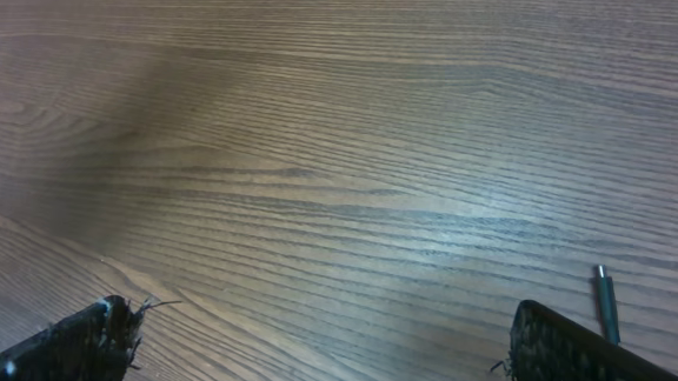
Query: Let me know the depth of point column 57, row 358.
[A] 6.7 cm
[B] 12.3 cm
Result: A
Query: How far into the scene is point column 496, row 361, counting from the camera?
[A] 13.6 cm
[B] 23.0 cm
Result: B
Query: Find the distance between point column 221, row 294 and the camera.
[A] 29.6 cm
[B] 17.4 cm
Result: A
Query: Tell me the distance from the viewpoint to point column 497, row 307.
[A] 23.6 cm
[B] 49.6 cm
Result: A
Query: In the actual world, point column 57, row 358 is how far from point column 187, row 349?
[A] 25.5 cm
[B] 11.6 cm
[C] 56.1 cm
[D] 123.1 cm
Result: A
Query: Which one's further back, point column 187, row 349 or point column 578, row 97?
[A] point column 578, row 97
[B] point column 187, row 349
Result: B
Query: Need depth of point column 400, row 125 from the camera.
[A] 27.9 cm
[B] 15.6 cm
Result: A
